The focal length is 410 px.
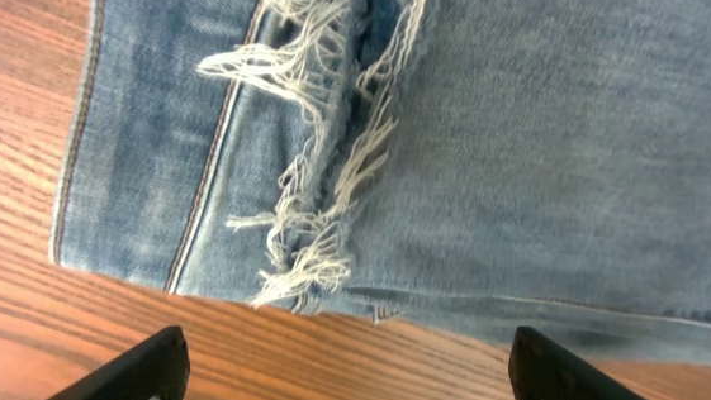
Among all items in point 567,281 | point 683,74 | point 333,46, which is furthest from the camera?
point 567,281

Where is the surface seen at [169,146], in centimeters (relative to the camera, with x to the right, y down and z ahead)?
(-7.3, -2.1, 16.0)

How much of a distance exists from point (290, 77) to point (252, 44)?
17 mm

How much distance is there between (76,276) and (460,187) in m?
0.184

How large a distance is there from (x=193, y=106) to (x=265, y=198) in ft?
0.149

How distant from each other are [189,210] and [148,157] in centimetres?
2.6

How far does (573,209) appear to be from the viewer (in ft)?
0.663

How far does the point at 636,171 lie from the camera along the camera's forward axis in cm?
19.6

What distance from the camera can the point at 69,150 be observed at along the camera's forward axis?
0.532 feet

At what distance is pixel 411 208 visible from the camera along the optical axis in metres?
0.184

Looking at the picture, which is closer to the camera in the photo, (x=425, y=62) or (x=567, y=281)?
(x=425, y=62)

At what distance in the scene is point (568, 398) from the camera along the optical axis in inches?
2.81

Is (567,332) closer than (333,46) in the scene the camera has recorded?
No

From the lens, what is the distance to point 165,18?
0.468 feet

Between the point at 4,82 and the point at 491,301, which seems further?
the point at 491,301

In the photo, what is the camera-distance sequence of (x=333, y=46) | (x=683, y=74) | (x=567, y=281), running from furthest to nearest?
(x=567, y=281), (x=683, y=74), (x=333, y=46)

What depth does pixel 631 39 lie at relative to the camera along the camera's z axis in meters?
0.169

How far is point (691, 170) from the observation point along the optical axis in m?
0.196

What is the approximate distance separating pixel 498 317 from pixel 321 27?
0.563 feet

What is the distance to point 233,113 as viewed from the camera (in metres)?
0.155

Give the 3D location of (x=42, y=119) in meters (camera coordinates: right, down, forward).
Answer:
(-0.121, -0.031, 0.156)

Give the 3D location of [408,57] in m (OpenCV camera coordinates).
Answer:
(0.020, -0.053, 0.153)

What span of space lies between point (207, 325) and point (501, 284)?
15.3cm
